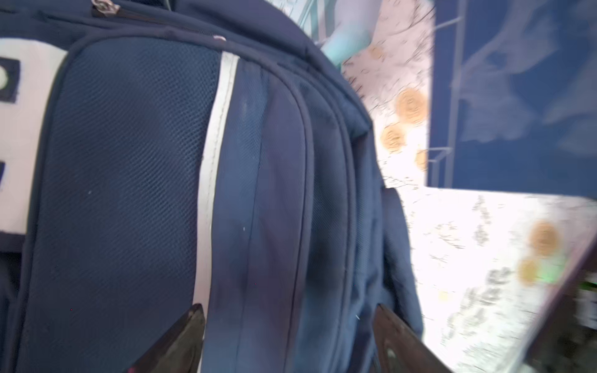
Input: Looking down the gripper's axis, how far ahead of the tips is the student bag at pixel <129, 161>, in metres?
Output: In the pointing direction, the distance still to close between the jaws and the student bag at pixel <129, 161> is 0.053 metres.
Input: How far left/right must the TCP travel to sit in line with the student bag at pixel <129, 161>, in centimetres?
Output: The lateral move that lines the hand up with the student bag at pixel <129, 161> is 8.9 centimetres to the left.
